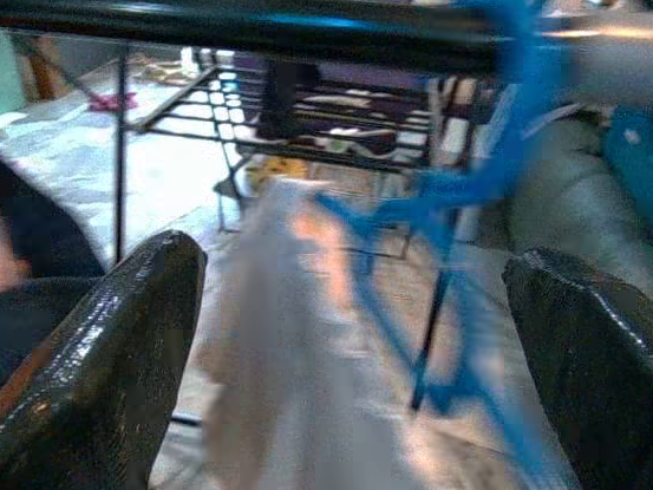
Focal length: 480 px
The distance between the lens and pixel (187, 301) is 91 millimeters.
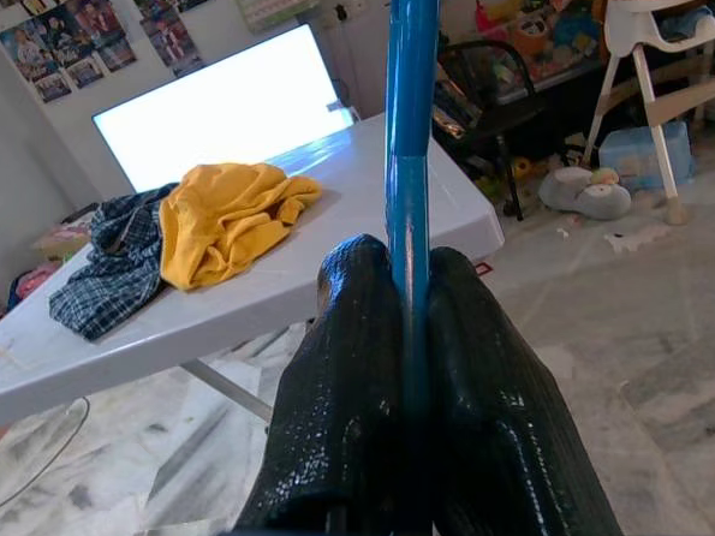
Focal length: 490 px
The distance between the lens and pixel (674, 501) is 902 millimeters.
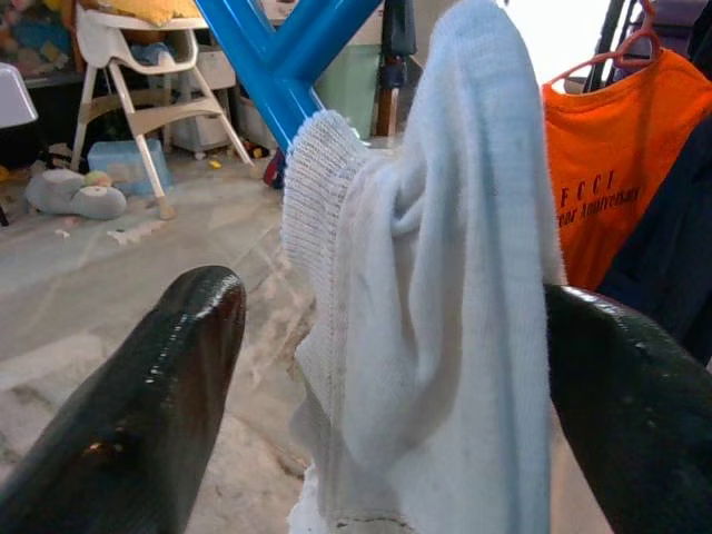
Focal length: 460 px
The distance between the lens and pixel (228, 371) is 87 millimeters.
